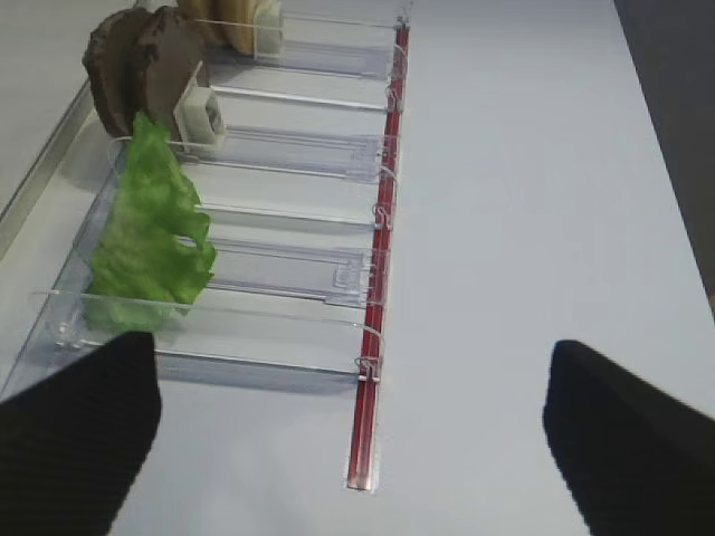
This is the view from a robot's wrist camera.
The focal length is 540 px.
In the gripper's frame, the red strip sits relative to its pointing line, up or down, at 4.5 in down.
Depth-wise, along the approach, the lettuce lies in front of the fingers by 6.2 in.
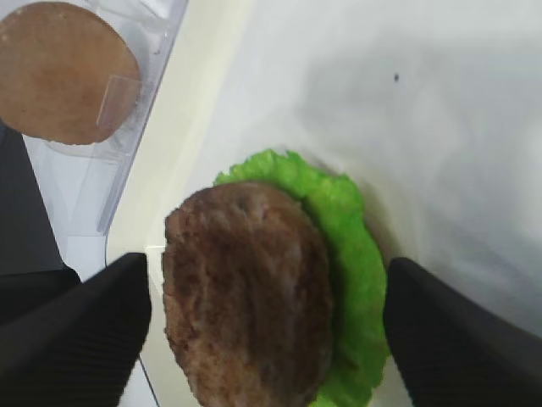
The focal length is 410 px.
In the gripper's frame, the lettuce sits relative to its pointing line, up or down, at 0.4 in up.
Depth-wise, along the approach, the patty at (249, 303) lies in front of the fingers by 0.8 in.
